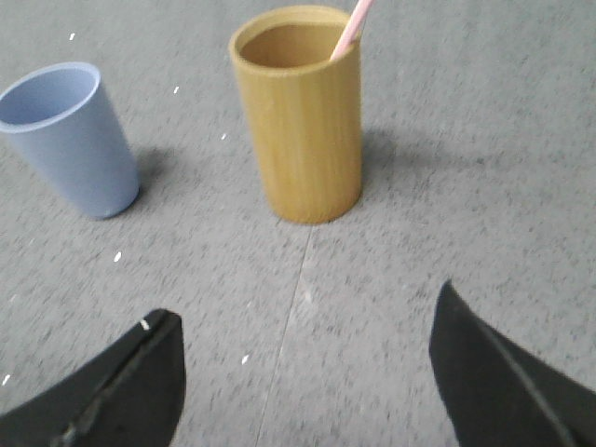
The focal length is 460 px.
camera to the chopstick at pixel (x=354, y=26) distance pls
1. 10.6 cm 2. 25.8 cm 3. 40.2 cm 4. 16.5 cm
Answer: 2
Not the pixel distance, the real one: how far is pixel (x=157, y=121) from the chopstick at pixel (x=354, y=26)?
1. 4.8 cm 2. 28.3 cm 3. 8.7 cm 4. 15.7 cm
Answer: 2
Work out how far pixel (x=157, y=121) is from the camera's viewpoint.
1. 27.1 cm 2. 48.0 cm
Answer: 2
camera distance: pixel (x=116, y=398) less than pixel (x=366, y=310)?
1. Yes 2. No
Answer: 1
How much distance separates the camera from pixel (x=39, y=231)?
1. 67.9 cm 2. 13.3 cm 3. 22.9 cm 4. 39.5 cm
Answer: 4
